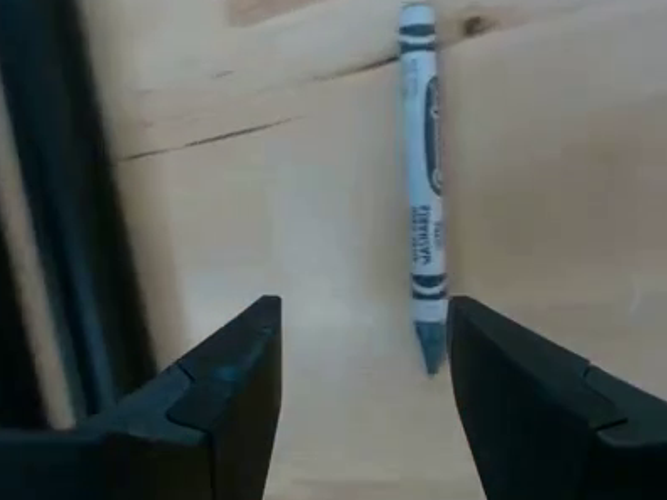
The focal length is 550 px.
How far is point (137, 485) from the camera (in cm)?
3.7
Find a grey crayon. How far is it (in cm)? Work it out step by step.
Position in the image: (421, 175)
Edges: (416, 3), (434, 373)
Size in the image = √((434 − 416)² + (373 − 3)²) = 370 px
Physical size ≈ 9.1 cm
Depth = focal length × physical size ÷ size in the image = 550 × 9.1 ÷ 370 = 13.5 cm
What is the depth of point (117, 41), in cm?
16.6
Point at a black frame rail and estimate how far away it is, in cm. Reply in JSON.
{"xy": [34, 175], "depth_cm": 16.7}
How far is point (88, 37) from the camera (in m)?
0.17
